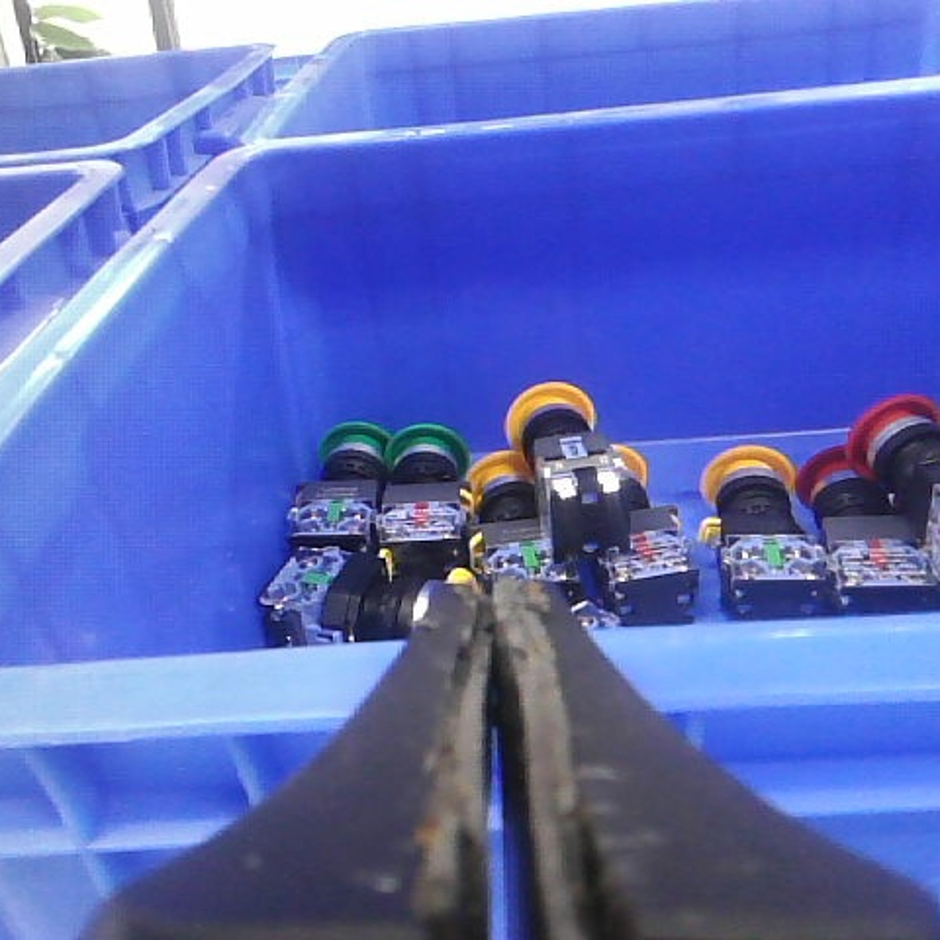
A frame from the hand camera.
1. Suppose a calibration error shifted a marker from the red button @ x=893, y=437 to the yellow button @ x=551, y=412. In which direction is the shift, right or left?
Left.
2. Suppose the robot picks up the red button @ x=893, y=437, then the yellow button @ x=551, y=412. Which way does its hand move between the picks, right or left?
Left.
